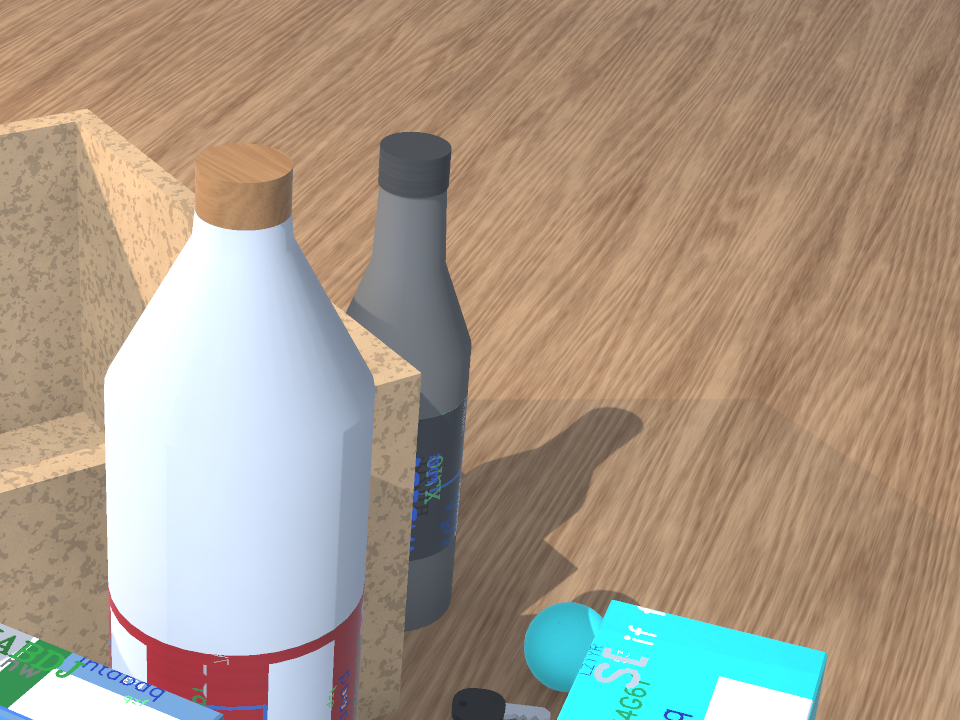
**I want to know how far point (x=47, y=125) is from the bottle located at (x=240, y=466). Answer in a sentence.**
That's roughly 414 millimetres.

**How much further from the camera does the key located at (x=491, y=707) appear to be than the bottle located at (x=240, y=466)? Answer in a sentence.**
The key located at (x=491, y=707) is farther by 259 millimetres.

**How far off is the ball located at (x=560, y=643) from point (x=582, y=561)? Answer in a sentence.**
I'd say 116 millimetres.

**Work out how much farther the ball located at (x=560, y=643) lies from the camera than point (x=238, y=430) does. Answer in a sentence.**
Depth difference is 257 millimetres.

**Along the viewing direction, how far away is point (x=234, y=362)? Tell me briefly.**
Maybe 615 millimetres.

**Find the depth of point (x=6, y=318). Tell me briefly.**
1013 millimetres.

